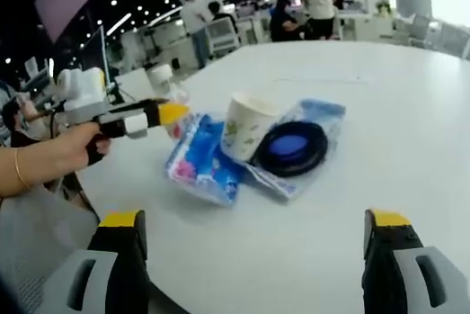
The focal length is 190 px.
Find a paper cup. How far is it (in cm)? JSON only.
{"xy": [252, 115], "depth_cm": 24.0}
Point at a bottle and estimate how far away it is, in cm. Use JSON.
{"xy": [168, 87], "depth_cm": 26.3}
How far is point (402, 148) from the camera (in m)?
0.241
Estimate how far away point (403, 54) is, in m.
0.600
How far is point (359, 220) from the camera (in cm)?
17.8
